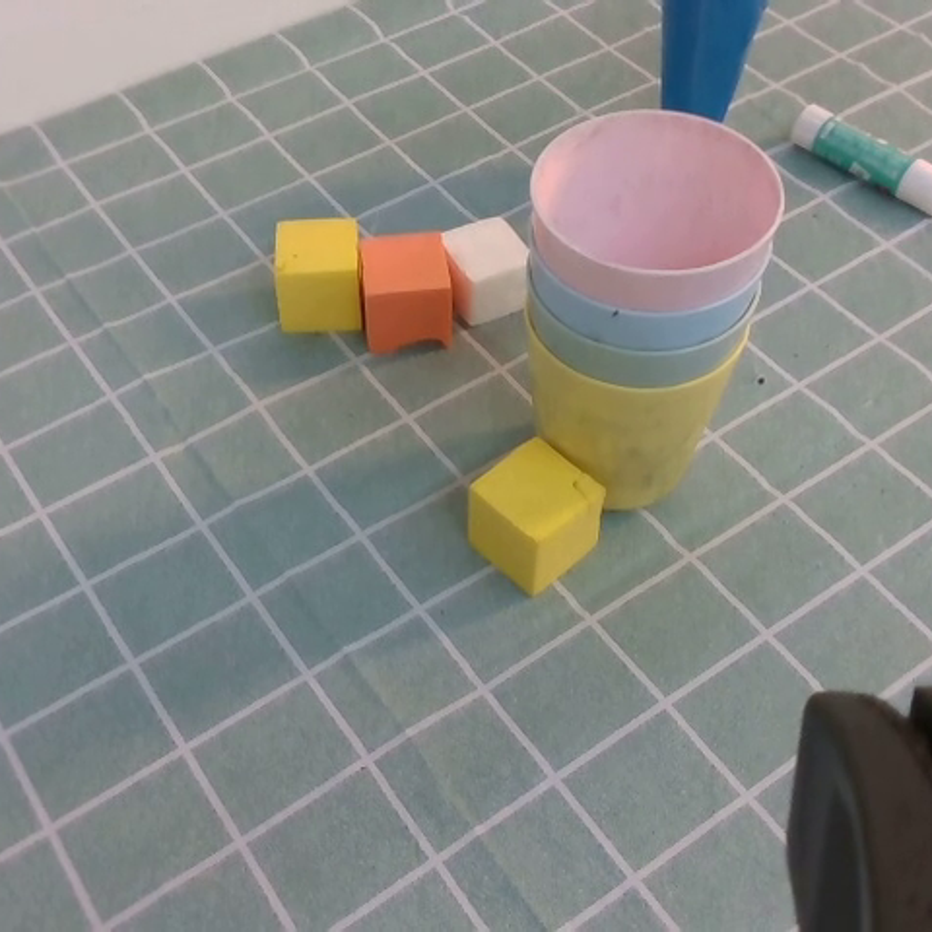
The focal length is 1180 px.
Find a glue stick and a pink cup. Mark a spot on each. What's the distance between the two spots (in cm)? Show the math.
Glue stick: at (917, 183), depth ≈ 57.2 cm
Pink cup: at (655, 202), depth ≈ 40.6 cm
Difference across the image ≈ 16.3 cm
Depth difference = 57.2 - 40.6 = 16.6 cm
Straight-line distance = sqrt(difference across the image^2 + depth difference^2) = sqrt(16.3^2 + 16.6^2) = 23.3 cm
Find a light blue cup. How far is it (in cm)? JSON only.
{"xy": [624, 329], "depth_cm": 37.2}
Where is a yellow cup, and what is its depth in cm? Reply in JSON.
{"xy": [633, 437], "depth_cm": 41.5}
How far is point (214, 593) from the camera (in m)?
0.448
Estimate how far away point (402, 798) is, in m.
0.395
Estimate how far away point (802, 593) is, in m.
0.445
